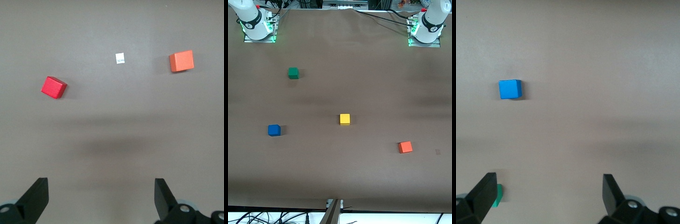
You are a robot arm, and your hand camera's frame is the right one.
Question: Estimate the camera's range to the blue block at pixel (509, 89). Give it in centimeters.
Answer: 47.8 cm

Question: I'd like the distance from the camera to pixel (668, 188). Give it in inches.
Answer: 23.6 in

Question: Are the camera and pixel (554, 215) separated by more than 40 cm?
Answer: yes

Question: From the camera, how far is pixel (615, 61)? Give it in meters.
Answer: 0.524 m

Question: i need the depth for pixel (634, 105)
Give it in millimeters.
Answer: 548 mm

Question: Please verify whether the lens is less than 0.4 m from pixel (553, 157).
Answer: no

